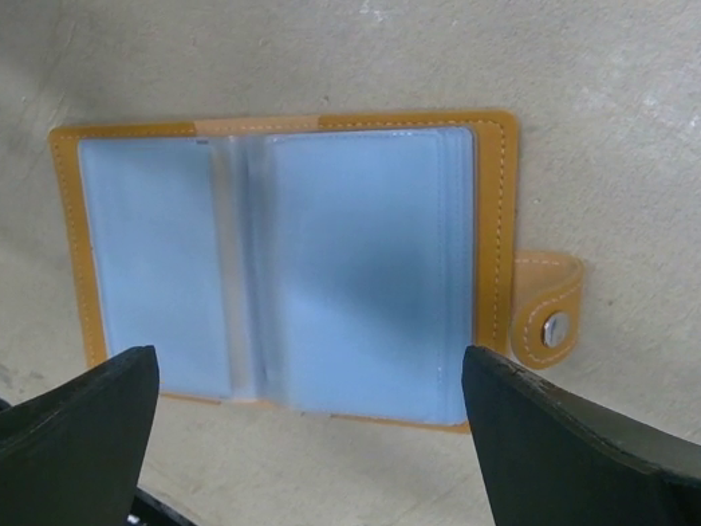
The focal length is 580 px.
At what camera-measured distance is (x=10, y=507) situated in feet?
0.24

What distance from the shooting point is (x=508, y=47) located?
0.534 feet

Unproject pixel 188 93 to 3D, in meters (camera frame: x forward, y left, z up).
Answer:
(0.189, 0.054, 0.056)

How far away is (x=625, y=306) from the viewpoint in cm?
17.5

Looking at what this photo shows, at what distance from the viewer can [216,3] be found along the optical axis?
0.18m

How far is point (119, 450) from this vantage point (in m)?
0.11

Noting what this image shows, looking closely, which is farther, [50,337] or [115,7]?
[50,337]

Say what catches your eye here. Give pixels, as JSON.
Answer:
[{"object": "clear sleeves", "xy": [366, 256]}]

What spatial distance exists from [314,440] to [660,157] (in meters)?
0.15

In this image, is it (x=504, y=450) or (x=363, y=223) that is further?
(x=363, y=223)

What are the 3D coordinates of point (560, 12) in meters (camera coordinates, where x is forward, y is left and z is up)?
(0.157, -0.056, 0.066)

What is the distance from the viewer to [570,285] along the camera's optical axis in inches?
6.26

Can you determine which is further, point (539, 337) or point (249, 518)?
point (249, 518)

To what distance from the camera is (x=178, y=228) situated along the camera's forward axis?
0.20 meters

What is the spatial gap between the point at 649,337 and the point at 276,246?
0.12 meters

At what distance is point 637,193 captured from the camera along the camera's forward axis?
166 mm

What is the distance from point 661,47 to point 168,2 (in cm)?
14.4
